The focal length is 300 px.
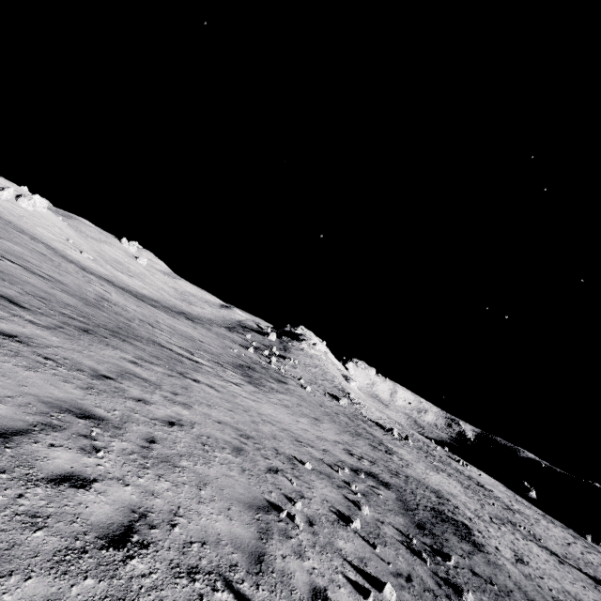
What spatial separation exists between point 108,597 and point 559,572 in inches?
1135

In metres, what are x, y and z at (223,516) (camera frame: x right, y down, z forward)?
(-1.36, 3.79, 5.26)

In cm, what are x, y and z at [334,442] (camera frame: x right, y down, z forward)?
(219, 911, 1923)

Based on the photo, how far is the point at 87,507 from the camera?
3.75 metres

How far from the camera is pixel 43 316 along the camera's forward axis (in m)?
9.40

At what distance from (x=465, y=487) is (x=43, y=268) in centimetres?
4844

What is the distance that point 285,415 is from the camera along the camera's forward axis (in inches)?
739

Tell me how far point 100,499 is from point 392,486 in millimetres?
16141

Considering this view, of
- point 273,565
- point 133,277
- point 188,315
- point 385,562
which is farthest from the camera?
point 133,277

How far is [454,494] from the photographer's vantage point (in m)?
28.0

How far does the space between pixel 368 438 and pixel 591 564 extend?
2826 cm

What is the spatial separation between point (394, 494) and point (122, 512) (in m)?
14.6

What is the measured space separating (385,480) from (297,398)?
572 inches

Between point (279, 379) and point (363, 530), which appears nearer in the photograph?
point (363, 530)

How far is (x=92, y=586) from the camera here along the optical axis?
9.51 ft

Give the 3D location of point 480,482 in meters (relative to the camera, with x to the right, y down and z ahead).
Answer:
(33.66, 34.01, 56.25)

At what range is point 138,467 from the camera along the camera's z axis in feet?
16.9

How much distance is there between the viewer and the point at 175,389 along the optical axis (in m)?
10.7

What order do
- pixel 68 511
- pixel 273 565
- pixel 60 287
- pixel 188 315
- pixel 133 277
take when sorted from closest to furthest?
1. pixel 68 511
2. pixel 273 565
3. pixel 60 287
4. pixel 188 315
5. pixel 133 277

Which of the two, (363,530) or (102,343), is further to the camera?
(102,343)

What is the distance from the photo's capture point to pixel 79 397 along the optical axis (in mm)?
6129

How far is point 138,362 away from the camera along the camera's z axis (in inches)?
438

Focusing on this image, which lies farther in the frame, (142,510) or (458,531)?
(458,531)
